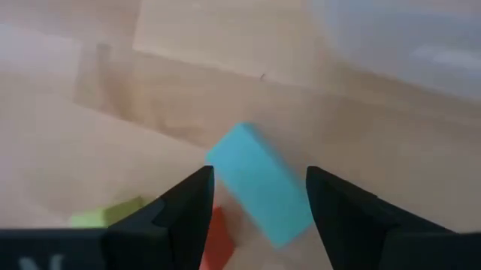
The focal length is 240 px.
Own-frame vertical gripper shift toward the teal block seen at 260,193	Down.
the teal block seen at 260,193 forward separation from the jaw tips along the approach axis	1.0 cm.
